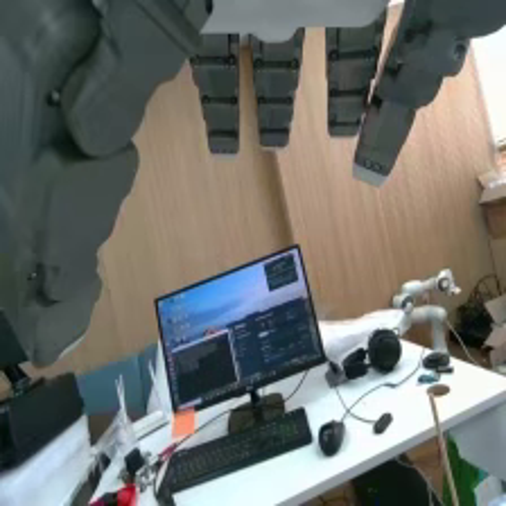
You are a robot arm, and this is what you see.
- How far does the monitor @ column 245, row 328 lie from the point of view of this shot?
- Around 42 inches
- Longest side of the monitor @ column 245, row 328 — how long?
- Around 21 inches
